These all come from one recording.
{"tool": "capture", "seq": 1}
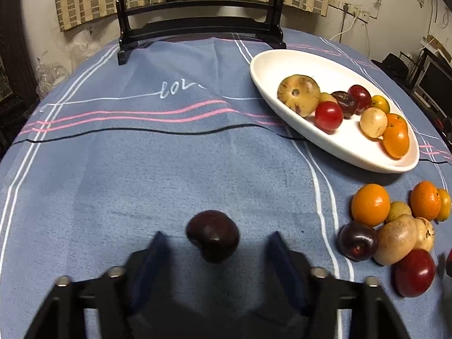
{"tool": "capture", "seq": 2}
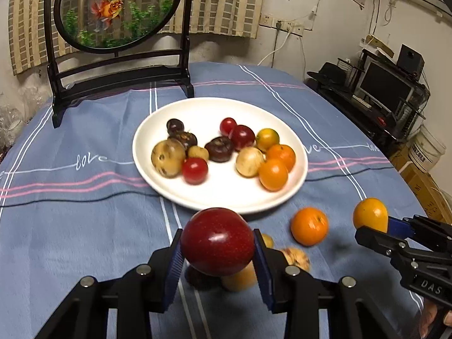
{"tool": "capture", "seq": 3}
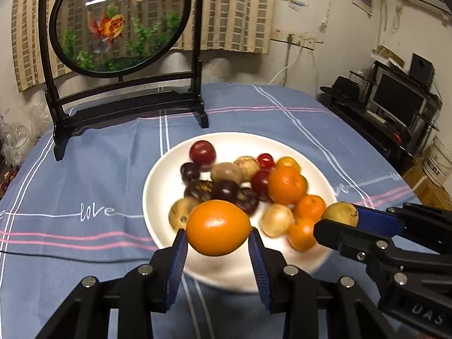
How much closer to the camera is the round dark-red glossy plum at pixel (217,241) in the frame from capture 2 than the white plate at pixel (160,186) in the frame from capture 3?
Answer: 15.6 centimetres
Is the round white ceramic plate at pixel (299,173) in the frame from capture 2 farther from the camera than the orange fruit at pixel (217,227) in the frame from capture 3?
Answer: yes
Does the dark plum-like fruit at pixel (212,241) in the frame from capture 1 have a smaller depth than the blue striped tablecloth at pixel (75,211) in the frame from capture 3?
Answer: yes
